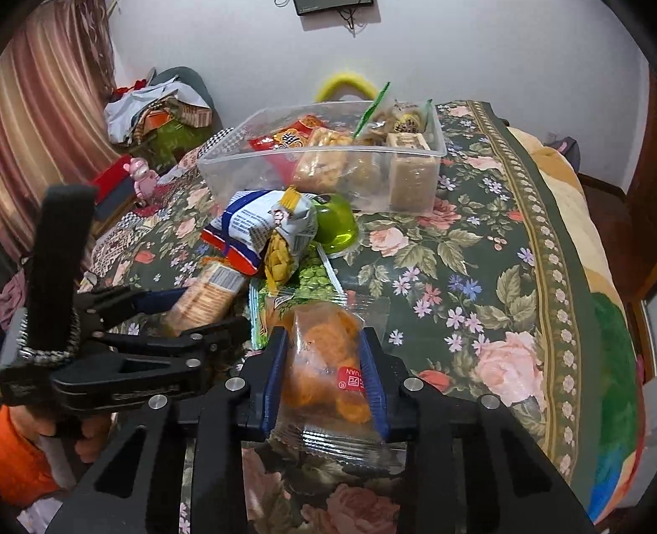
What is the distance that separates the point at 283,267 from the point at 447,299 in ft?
0.38

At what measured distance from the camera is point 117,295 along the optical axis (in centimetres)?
15.3

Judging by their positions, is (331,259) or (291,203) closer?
(291,203)

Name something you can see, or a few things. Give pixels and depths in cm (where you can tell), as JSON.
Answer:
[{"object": "pink toy", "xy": [142, 179], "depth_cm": 83.6}, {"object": "clear plastic bin", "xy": [329, 154]}, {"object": "green jelly cup", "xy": [335, 225], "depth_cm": 20.8}]

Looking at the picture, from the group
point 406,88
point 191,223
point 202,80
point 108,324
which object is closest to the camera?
point 108,324

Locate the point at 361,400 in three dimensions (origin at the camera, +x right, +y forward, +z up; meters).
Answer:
(0.014, 0.094, -0.053)

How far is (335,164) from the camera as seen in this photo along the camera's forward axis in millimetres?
215

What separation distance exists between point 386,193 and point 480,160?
0.19 meters

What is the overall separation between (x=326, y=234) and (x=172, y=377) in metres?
0.15

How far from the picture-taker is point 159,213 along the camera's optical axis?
2.549 feet

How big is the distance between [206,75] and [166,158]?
0.61 m

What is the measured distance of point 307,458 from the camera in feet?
0.36

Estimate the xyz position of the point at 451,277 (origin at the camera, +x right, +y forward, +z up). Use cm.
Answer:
(9.2, 17.9, -0.7)

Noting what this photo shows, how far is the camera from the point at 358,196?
0.784 feet

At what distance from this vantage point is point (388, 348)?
0.16 meters

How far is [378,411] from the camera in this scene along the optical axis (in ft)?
0.24

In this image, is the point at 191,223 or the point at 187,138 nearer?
the point at 191,223

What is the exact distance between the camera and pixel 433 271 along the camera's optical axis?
185mm
